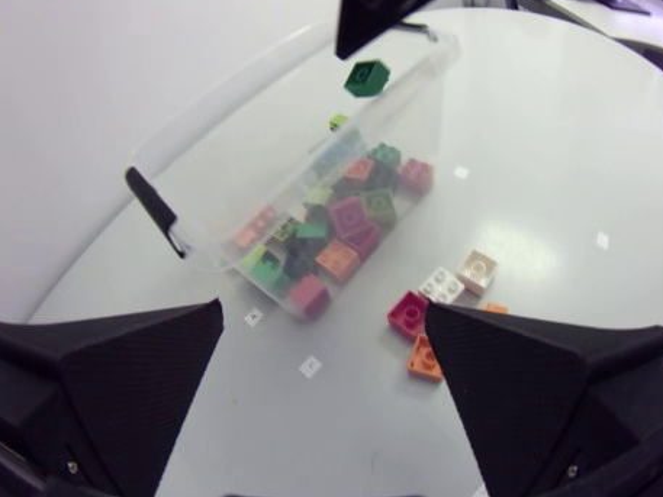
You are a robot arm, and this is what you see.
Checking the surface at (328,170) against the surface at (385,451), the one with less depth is the surface at (328,170).
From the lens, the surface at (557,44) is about 51 cm away.
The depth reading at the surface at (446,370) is 8 cm.
